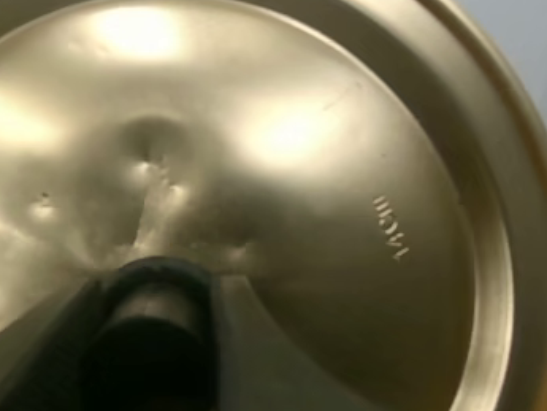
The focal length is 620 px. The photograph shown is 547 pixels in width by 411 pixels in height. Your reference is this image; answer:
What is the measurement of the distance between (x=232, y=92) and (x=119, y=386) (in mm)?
78

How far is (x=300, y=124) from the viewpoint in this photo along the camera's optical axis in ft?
0.524

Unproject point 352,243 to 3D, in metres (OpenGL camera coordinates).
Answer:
(0.020, -0.010, -0.162)

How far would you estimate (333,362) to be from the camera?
0.539ft

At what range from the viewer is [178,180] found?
158mm

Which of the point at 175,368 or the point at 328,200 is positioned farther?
the point at 328,200

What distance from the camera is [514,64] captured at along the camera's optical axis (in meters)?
0.562

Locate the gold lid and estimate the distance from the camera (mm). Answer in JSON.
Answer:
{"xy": [159, 169], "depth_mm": 158}

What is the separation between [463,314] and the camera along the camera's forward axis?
166 millimetres

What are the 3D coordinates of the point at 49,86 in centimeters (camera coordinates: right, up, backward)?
(-5.8, 3.1, -15.5)

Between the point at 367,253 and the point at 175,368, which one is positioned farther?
the point at 367,253

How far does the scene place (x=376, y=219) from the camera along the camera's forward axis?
162 mm

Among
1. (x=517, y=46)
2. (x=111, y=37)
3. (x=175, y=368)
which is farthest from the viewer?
(x=517, y=46)

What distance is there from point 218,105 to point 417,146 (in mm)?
53

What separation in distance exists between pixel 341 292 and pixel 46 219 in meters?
0.079

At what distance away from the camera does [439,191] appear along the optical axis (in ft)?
0.533

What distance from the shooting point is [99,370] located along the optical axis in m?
0.113
